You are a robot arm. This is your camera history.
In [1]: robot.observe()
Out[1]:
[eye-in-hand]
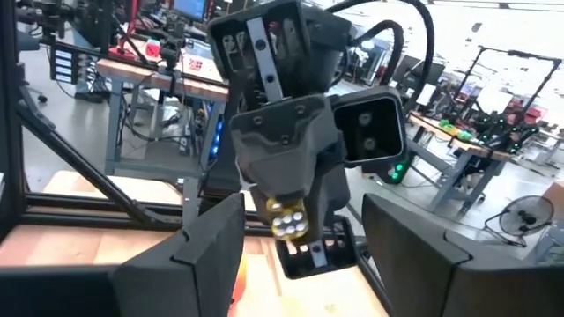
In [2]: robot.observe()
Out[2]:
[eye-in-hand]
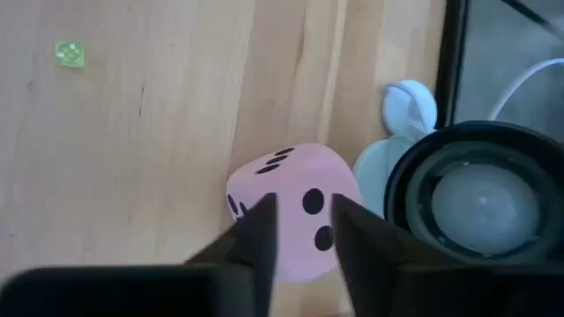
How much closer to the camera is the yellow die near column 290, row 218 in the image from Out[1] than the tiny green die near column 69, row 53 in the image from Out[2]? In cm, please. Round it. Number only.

8

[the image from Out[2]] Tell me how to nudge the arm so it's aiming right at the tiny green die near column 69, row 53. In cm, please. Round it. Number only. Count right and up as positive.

(-16, +6)

